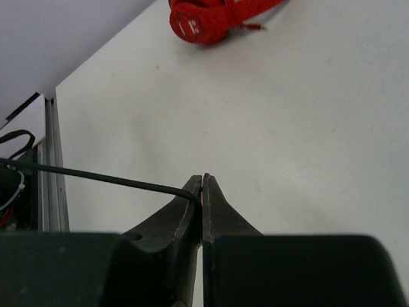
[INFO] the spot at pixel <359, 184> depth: 21.9 cm
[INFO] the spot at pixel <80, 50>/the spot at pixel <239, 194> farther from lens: the spot at pixel <80, 50>
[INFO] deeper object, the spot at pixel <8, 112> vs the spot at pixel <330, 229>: the spot at pixel <8, 112>
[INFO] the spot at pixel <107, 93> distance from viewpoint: 52.7 cm
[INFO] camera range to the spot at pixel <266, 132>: 29.3 cm
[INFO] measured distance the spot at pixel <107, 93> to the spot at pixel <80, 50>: 23.5 cm
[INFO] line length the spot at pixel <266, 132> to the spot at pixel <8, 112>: 66.3 cm
